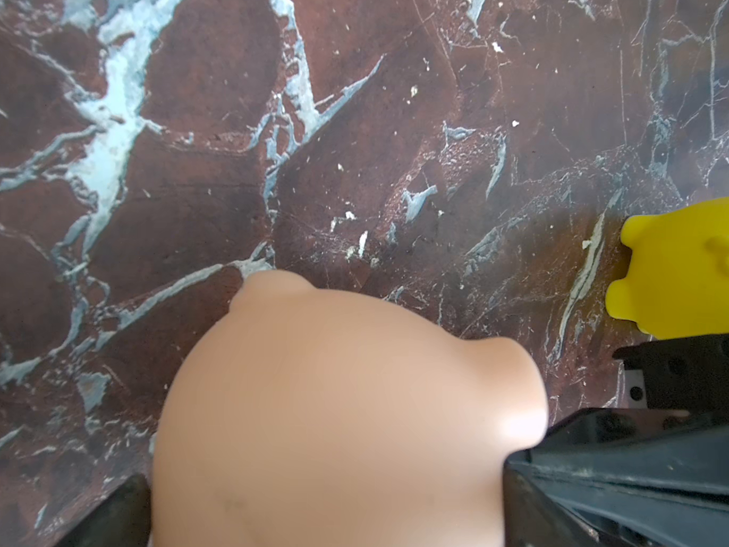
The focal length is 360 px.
The distance from the fingertips to the yellow piggy bank is 25 cm.
